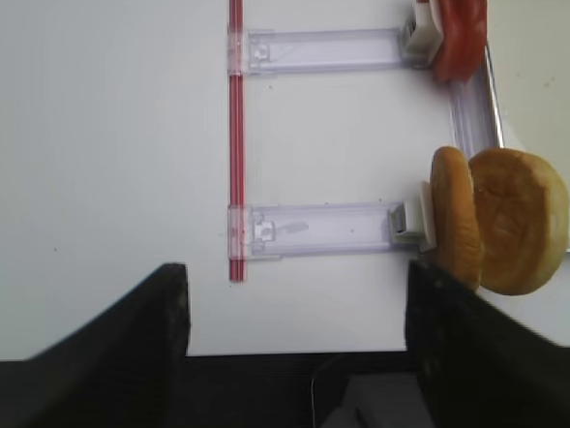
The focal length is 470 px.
**Question:** How far from the plain bun halves at <501, 223> is the spot at <294, 197>?
**Answer:** 13.7 cm

**Question:** How far from the camera would you say the spot at <243, 354> is?
**Answer:** 32.6 cm

**Question:** Quick one: depth of the spot at <254, 259>?
**Answer:** 33.5 cm

**Question:** Tell me which of the spot at <113, 307> and the spot at <340, 127> sits nearer to the lens.
**Answer:** the spot at <113, 307>

**Question:** distance from camera to the plain bun halves at <501, 223>?
**Answer:** 28.1 cm

